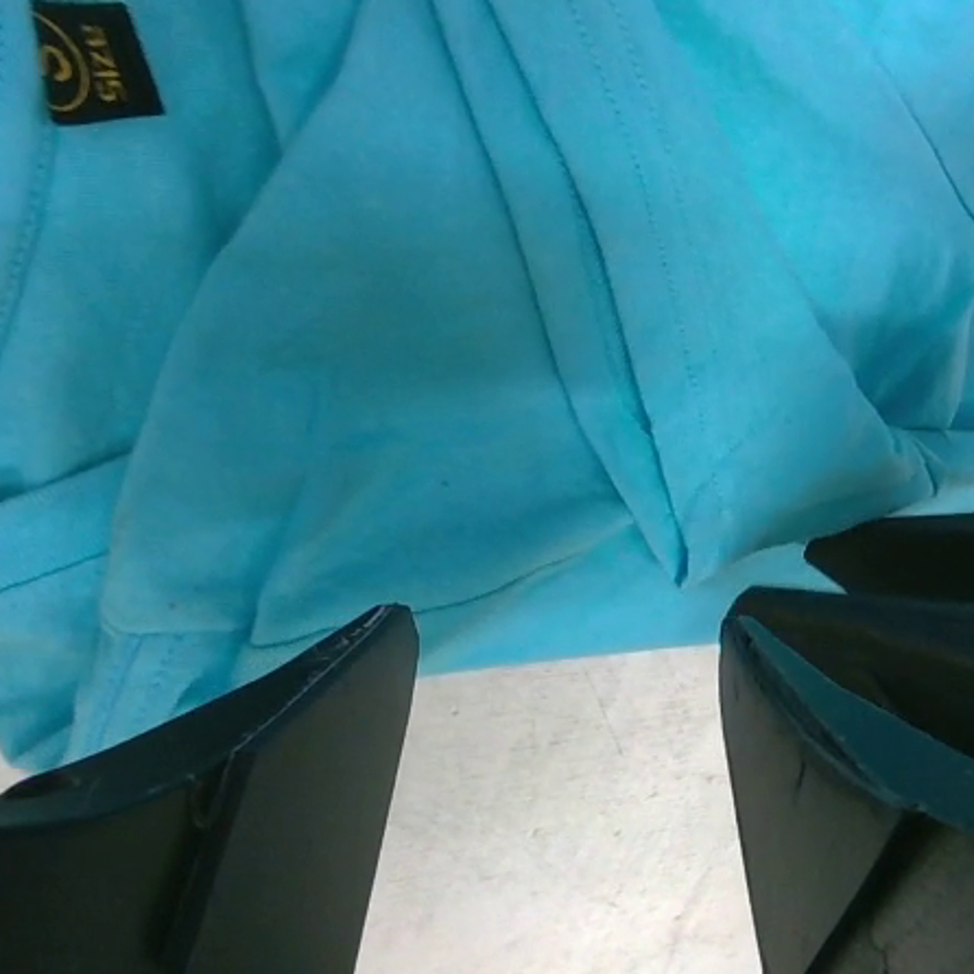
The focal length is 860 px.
| range to the cloth at 505,317 from gripper tips | 6.7 cm |
| the size tag left/right of gripper | left |
| the size tag depth estimate | 12.8 cm |
